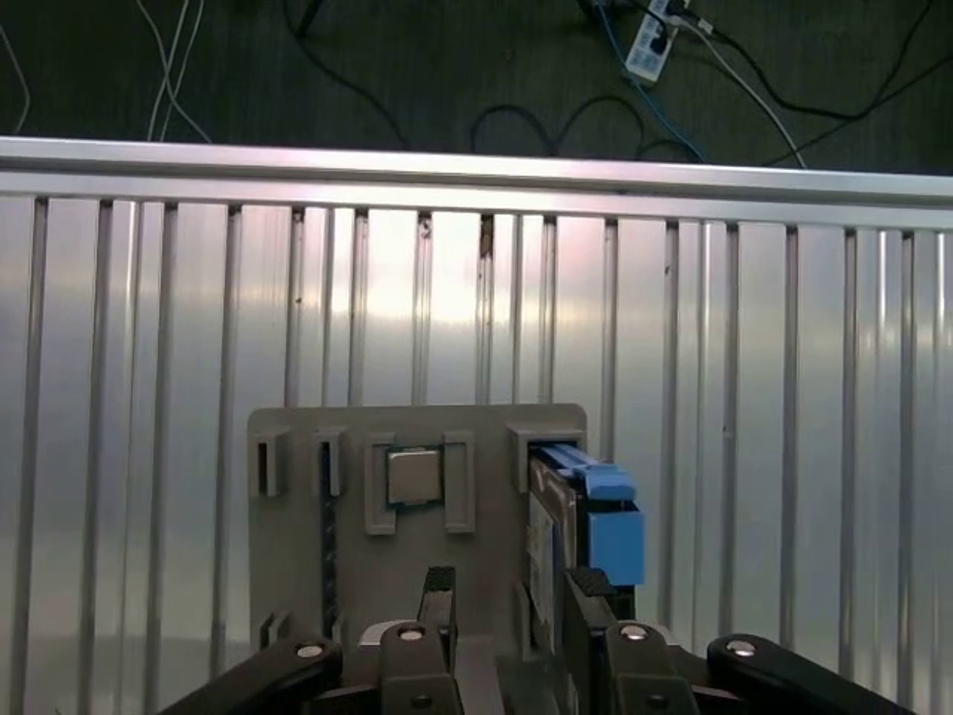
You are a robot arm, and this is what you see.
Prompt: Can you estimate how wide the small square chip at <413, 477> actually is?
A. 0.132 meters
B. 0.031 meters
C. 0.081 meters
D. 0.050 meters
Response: B. 0.031 meters

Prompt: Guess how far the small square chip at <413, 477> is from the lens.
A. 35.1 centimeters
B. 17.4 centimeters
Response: A. 35.1 centimeters

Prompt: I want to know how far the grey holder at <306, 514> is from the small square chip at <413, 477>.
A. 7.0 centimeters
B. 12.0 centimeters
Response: A. 7.0 centimeters

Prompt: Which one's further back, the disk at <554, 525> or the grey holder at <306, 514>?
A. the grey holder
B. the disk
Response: A. the grey holder

